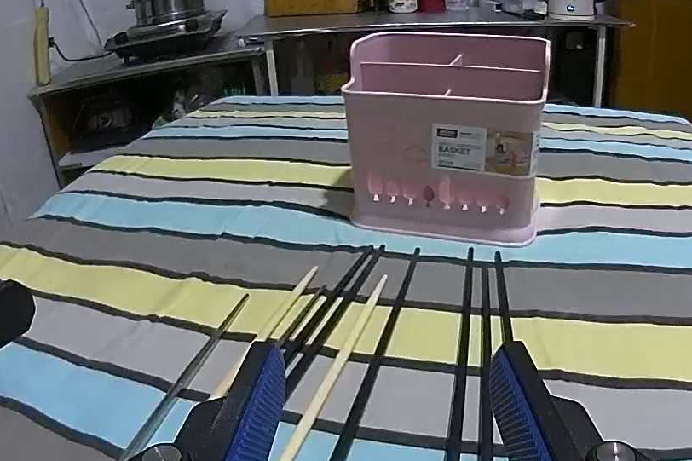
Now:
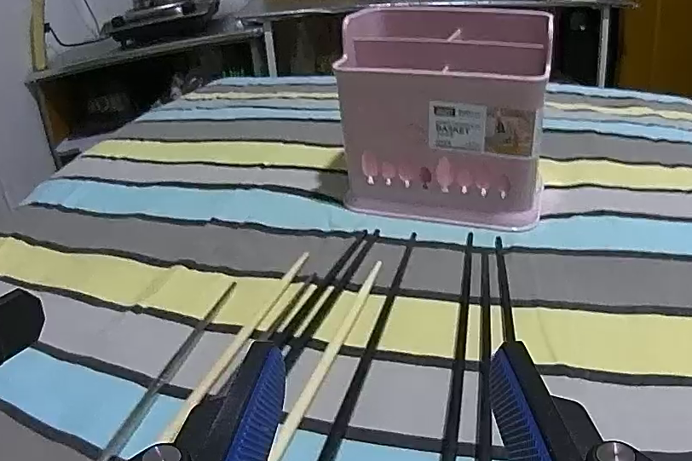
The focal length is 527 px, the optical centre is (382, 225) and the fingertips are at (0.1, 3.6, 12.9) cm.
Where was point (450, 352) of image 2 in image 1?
[453, 358]
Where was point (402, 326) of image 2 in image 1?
[408, 335]
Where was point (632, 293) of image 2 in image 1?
[625, 304]
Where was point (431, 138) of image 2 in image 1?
[434, 158]
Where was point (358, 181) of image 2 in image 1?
[364, 198]
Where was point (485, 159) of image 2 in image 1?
[485, 178]
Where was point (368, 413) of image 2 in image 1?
[377, 415]
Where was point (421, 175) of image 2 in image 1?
[424, 193]
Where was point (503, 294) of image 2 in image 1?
[502, 305]
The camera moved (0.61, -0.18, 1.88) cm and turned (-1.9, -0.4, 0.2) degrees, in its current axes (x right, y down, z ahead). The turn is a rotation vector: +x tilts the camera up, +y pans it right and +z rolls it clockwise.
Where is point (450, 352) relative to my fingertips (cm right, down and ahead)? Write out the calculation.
Match in image 1: (453, 358)
Lens distortion: too large to triangulate
Depth by eye: about 26.5 cm
Right of the camera: about 3.5 cm
Down from the camera: about 6.6 cm
Offset = (right, down, depth) - fingertips = (3.5, 6.6, 26.5) - (0.1, 3.6, 12.9) = (3.4, 3.0, 13.6) cm
Between the fingers? no
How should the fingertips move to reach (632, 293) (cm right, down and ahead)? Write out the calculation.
Match in image 1: (625, 304)
Lens distortion: too large to triangulate
Depth by eye: about 28.8 cm
Right of the camera: about 15.0 cm
Down from the camera: about 4.1 cm
Offset = (right, down, depth) - fingertips = (15.0, 4.1, 28.8) - (0.1, 3.6, 12.9) = (14.9, 0.5, 15.9) cm
Between the fingers? no
